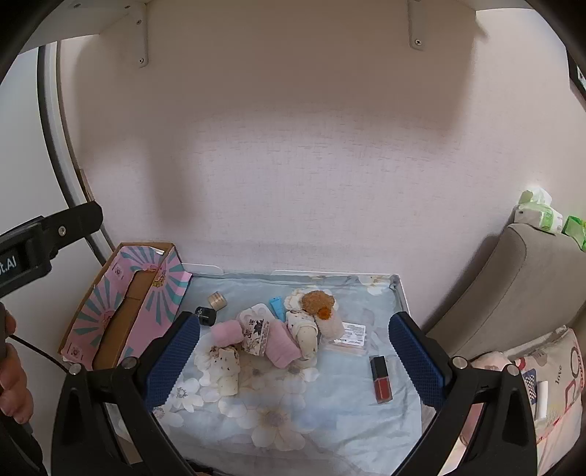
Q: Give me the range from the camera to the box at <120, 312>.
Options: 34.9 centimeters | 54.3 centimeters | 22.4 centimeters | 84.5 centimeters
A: 34.9 centimeters
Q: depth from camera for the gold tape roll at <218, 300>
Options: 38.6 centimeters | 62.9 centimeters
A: 38.6 centimeters
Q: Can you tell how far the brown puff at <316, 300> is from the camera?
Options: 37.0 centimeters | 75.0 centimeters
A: 37.0 centimeters
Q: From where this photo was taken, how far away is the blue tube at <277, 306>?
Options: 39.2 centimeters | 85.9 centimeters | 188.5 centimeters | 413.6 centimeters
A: 39.2 centimeters
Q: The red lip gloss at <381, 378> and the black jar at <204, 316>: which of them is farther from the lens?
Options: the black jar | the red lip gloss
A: the black jar
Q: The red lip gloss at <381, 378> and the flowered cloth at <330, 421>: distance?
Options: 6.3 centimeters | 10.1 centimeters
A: 10.1 centimeters
